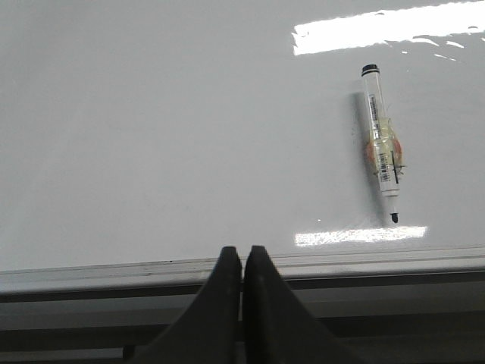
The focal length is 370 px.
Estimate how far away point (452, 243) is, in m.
0.310
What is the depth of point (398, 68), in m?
0.357
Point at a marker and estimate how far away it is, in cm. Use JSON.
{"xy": [386, 147], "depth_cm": 30.9}
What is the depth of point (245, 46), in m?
0.380
